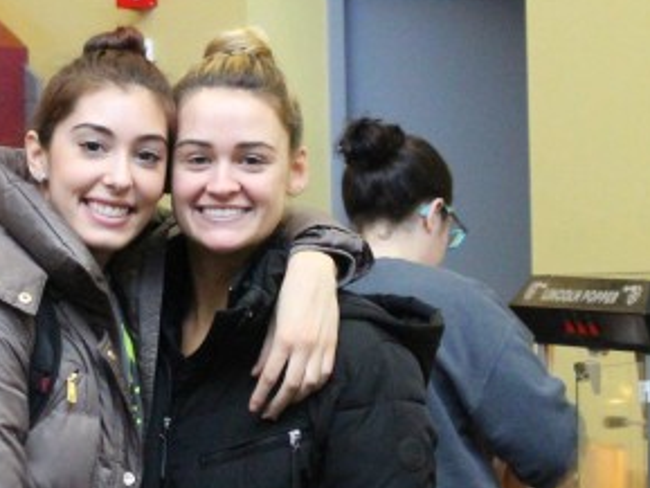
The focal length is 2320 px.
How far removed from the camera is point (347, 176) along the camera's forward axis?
4.36m

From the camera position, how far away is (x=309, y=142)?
707 cm

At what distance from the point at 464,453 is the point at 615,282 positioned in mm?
517

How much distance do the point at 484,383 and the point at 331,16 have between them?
342 cm

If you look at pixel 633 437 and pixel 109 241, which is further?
pixel 633 437

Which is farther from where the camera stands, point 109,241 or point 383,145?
point 383,145

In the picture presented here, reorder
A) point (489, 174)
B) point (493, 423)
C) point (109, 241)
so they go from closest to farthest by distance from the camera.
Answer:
point (109, 241) < point (493, 423) < point (489, 174)

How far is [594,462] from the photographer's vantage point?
14.6 feet

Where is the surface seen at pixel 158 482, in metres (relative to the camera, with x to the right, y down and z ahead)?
(-0.21, 0.30, 2.90)

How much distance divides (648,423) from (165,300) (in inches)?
59.0

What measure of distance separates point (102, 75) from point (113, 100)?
0.04m

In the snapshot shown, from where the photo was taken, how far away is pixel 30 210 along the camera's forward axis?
110 inches

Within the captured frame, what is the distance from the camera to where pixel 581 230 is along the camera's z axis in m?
5.70

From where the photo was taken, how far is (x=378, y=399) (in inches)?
115

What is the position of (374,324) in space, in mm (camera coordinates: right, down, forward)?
(63, 104, 2977)

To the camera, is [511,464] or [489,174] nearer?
[511,464]

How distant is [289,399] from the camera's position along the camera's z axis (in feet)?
9.41

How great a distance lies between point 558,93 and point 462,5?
1.82 m

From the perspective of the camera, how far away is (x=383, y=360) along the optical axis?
2.95m

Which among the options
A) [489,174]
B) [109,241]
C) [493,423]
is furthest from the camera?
[489,174]

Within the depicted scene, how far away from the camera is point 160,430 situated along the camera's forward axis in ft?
9.60

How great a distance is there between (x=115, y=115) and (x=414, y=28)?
15.4ft

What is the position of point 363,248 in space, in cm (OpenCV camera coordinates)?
(5, 1, 304)
